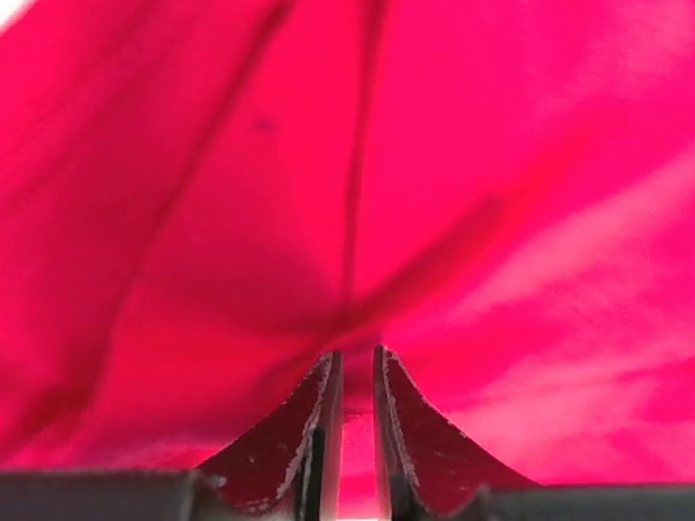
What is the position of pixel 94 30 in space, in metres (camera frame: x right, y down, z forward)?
(-0.045, -0.041, 0.111)

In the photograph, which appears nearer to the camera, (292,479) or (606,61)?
(292,479)

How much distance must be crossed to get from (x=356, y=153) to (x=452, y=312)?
0.05 meters

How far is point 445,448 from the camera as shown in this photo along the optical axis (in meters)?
0.09

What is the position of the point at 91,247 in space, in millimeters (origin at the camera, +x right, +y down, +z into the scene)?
(-52, -3, 126)

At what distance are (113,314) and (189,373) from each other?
2.2cm

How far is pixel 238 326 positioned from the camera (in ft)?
0.47

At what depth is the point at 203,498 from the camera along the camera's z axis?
3.8 centimetres

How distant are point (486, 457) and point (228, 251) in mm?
76

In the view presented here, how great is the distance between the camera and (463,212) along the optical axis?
0.499 ft

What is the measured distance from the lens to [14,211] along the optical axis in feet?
0.39

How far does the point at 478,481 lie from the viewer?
7.2 cm

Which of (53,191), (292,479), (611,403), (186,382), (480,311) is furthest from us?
(611,403)

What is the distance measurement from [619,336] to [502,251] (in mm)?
58

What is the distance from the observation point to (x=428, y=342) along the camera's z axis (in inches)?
6.33

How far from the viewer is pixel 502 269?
0.519 ft

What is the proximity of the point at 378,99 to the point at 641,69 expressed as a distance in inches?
2.78

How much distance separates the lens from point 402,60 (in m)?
0.13

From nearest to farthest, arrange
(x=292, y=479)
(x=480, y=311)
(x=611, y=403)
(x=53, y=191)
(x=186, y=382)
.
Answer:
(x=292, y=479) < (x=53, y=191) < (x=186, y=382) < (x=480, y=311) < (x=611, y=403)

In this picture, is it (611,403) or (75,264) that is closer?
(75,264)

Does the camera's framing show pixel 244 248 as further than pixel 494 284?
No

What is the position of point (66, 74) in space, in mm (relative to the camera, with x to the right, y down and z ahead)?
(-50, -33, 112)

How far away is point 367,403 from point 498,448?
0.176 feet
